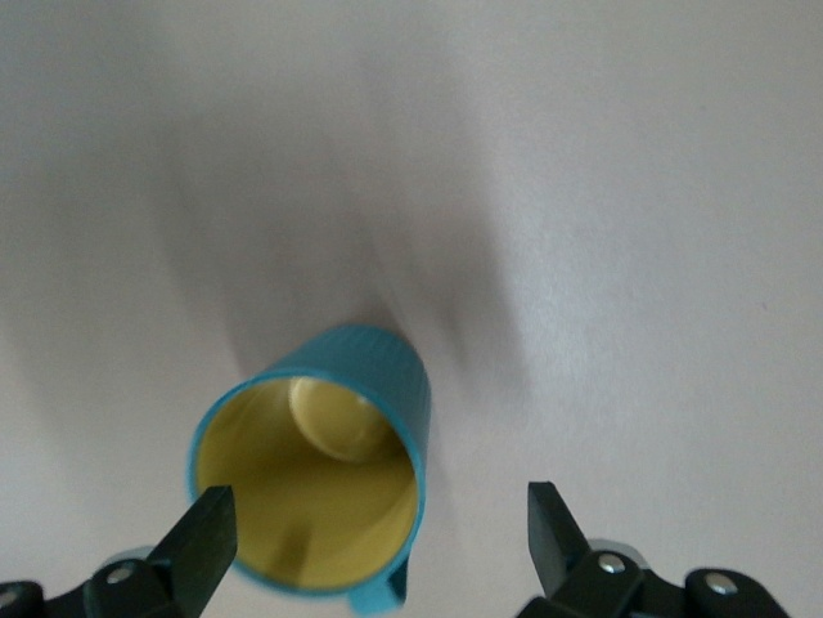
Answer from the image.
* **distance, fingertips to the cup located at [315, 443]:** 88 millimetres.
